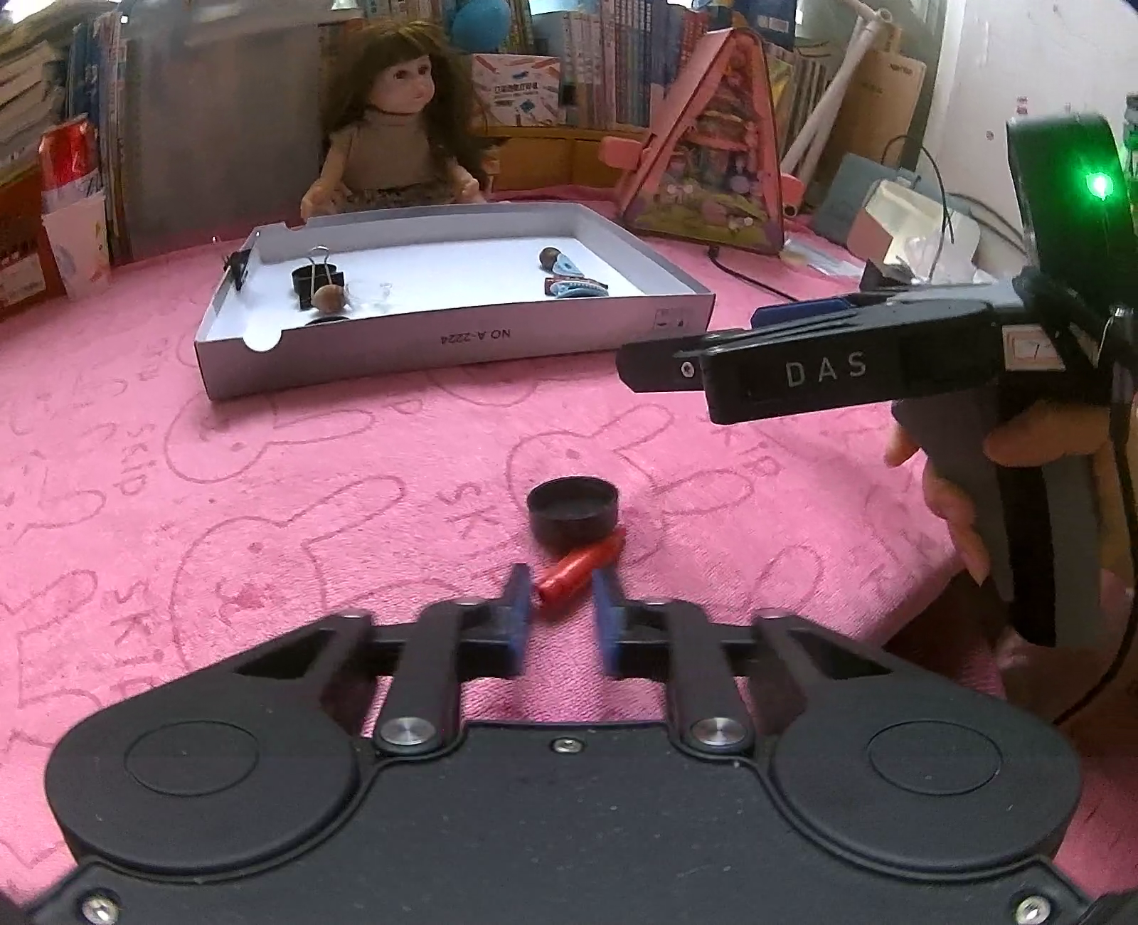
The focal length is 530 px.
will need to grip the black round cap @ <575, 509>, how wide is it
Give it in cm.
roughly 3.1 centimeters
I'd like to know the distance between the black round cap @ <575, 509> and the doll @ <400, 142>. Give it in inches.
17.7 inches
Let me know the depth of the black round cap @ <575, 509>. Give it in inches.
The camera is 7.5 inches from the black round cap @ <575, 509>.
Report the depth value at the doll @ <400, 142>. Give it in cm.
Somewhere near 44.8 centimeters.
